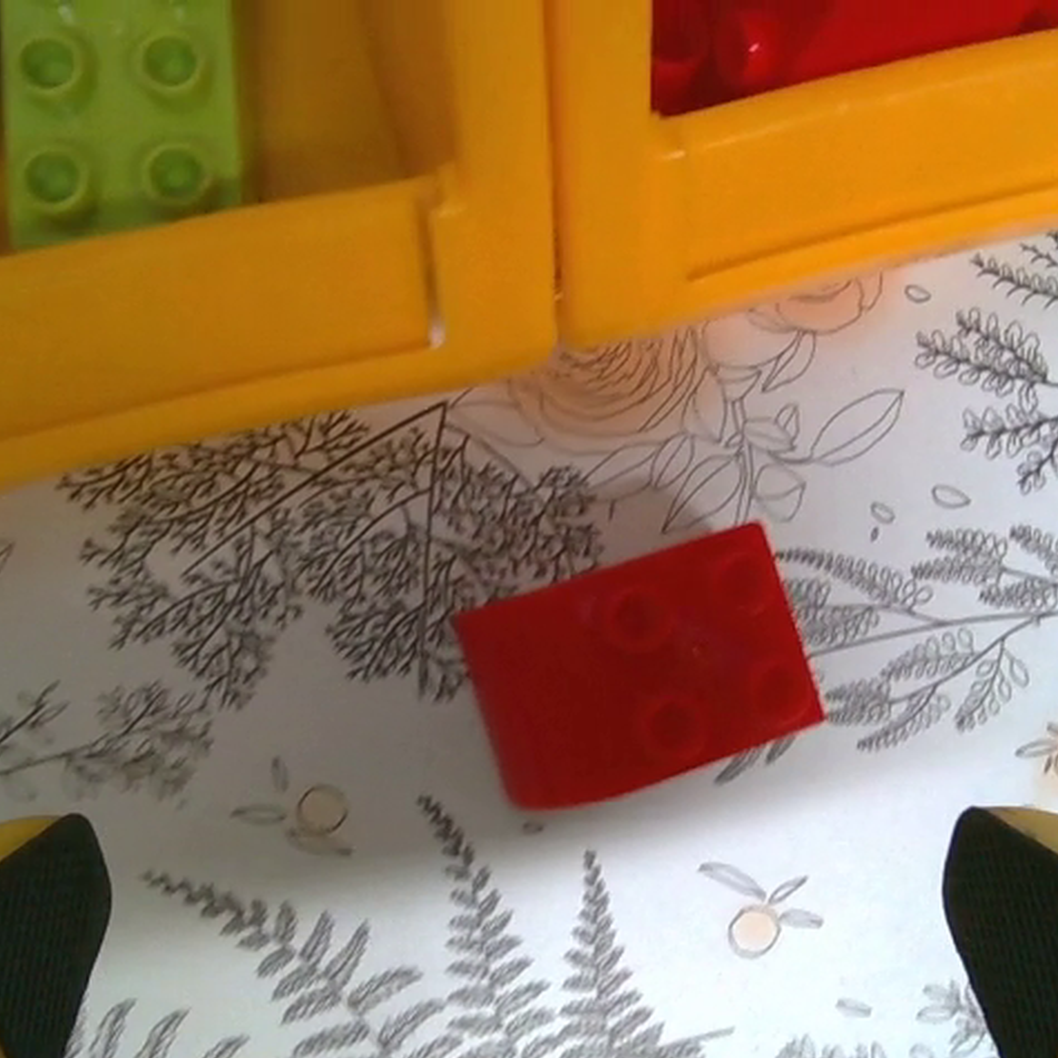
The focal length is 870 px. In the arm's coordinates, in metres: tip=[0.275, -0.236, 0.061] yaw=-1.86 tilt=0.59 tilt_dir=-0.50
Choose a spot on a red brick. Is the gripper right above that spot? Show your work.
Red brick: at (644, 664)
Spot straight below the gripper: (481, 785)
Offset right in the picture ≈ 0.021 m
Offset up in the picture ≈ 0.019 m
Picture right, in the arm's axes = (cos(yaw), sin(yaw)) = (cos(-1.86), sin(-1.86)) = (-0.285, -0.958)
Picture up, in the arm's axes = (-sin(yaw), cos(yaw)) = (0.958, -0.285)
Move = offset right × picture right + offset up × picture up = 0.021 × (-0.285, -0.958) + 0.019 × (0.958, -0.285) = (0.012, -0.026) m
Goal = tip + move = (0.275, -0.236) + (0.012, -0.026) = (0.287, -0.262) m
Distance to move = √(0.012² + (-0.026)²) = 0.029 m
Lined up (within 0.02 m)? 0.029 ≥ 0.02, so no
